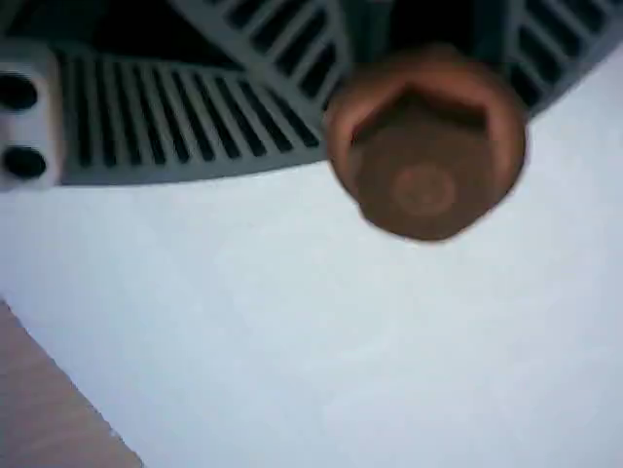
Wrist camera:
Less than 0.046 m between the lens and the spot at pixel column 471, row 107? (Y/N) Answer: N
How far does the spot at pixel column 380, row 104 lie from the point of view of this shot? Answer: About 0.075 m
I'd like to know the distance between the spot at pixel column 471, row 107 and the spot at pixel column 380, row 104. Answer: About 0.015 m
